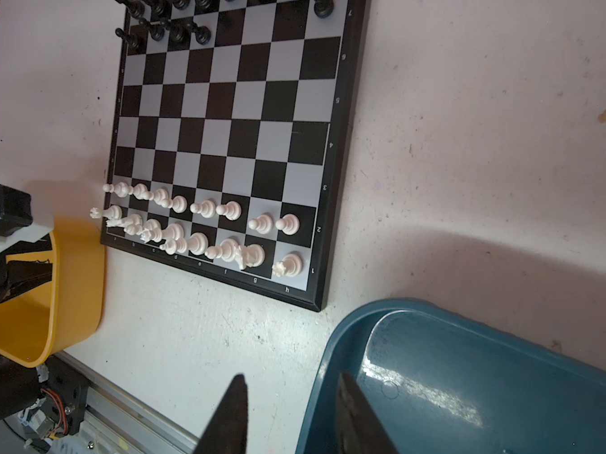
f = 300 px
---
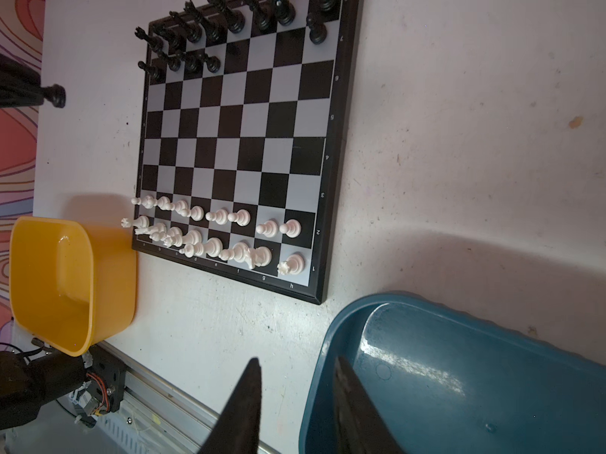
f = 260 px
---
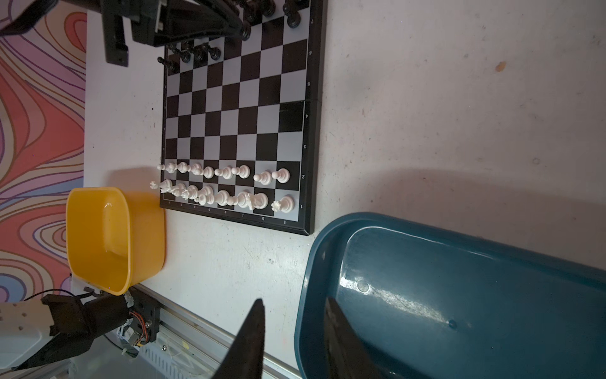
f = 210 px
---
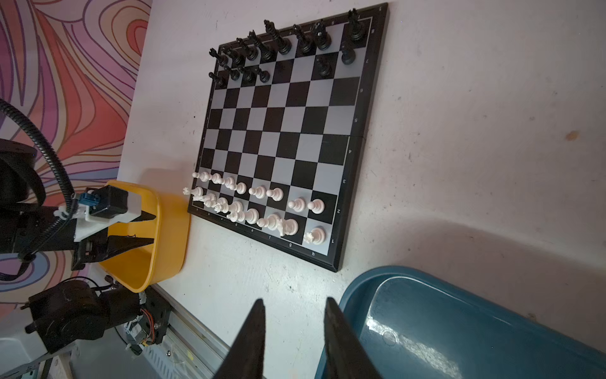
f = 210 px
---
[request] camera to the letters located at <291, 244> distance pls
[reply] 26.3 cm
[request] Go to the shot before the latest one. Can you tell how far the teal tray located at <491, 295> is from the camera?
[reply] 17.7 cm
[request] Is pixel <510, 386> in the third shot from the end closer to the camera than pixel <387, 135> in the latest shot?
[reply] yes
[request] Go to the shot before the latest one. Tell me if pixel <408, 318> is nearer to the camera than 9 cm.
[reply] no
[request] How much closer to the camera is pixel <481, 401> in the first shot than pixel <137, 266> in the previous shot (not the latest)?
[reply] 12.1 cm
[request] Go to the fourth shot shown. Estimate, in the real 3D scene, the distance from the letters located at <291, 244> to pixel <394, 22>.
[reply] 27.1 cm
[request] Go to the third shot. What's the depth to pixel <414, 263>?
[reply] 20.2 cm
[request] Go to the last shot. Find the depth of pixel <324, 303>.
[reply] 25.1 cm
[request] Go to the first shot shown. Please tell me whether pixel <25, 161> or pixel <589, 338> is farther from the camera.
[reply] pixel <25, 161>
